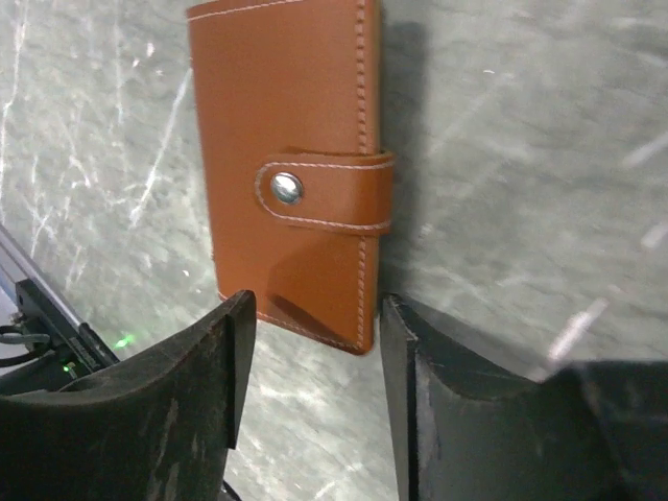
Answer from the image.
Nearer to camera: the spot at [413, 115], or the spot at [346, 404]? The spot at [413, 115].
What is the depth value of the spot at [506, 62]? Approx. 11.0 cm.
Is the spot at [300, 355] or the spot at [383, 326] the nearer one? The spot at [383, 326].
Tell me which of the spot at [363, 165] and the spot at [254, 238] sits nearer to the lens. The spot at [363, 165].
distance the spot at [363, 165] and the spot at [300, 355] Approx. 10.0 cm.
